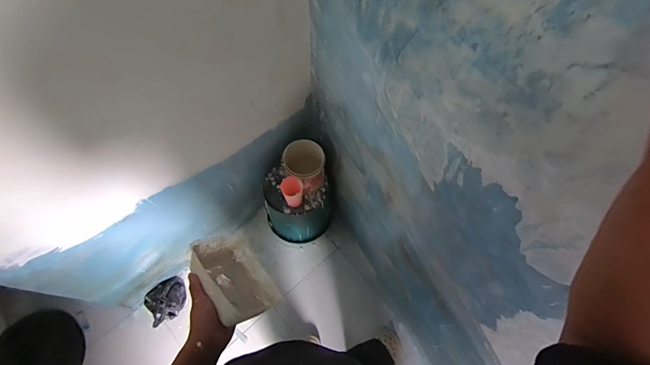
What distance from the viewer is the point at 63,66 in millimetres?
727

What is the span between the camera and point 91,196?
0.956 m

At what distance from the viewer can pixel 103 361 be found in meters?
1.474

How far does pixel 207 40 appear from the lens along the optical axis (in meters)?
0.961

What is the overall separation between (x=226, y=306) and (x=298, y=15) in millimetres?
819

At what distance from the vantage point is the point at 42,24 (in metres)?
0.636

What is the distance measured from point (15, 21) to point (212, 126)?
572 mm

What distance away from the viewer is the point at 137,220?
1.097 meters

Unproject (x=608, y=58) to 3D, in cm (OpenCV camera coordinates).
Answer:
(29.2, -12.8, 35.3)

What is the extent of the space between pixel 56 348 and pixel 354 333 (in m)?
1.283

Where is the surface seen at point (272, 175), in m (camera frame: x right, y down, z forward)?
(-0.220, -0.029, 1.443)

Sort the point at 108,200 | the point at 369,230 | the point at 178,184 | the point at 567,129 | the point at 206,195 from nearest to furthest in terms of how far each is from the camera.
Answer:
the point at 567,129
the point at 108,200
the point at 178,184
the point at 206,195
the point at 369,230

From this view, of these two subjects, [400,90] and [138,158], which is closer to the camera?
[400,90]

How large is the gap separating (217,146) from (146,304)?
0.859m

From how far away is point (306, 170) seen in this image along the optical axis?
4.165 feet

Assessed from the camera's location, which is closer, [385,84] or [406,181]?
[385,84]

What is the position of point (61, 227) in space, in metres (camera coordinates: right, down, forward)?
(-0.713, 0.122, 0.929)

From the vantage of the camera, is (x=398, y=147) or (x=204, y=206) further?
(x=204, y=206)

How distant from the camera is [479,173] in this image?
2.019 feet

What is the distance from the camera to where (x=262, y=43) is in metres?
1.036

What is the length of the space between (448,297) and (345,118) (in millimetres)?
622

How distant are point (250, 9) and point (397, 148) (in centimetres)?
56.2

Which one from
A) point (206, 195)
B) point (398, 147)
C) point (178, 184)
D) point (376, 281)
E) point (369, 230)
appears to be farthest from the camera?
point (376, 281)
